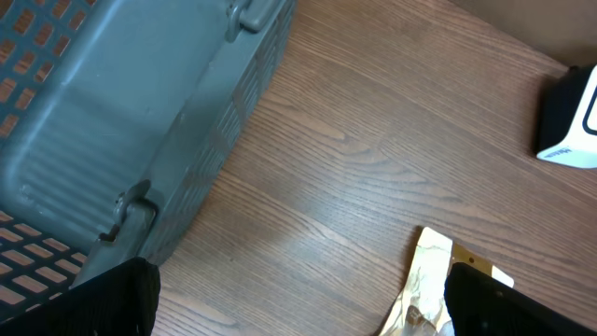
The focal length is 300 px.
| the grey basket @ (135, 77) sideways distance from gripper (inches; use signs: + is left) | +8.5 |
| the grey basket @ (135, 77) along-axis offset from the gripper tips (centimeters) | 33.6 |
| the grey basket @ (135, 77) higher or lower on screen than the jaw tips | higher |
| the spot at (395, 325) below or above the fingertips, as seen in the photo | below |
